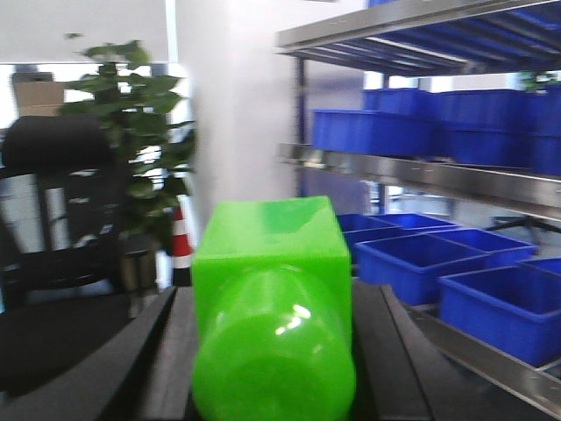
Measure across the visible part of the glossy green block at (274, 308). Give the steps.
True span ≈ 3.0 cm
Endpoints: (195, 308), (351, 308)
Span in the image = 351 − 195 = 156 px
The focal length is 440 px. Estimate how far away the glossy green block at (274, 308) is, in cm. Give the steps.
Depth = focal length × true span / span in the image = 440 × 3.0 / 156 = 8.5 cm
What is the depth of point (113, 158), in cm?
177.6
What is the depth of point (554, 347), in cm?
135.6
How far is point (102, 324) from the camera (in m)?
1.522
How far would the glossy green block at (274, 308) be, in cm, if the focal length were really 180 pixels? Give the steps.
Depth = focal length × true span / span in the image = 180 × 3.0 / 156 = 3.5 cm
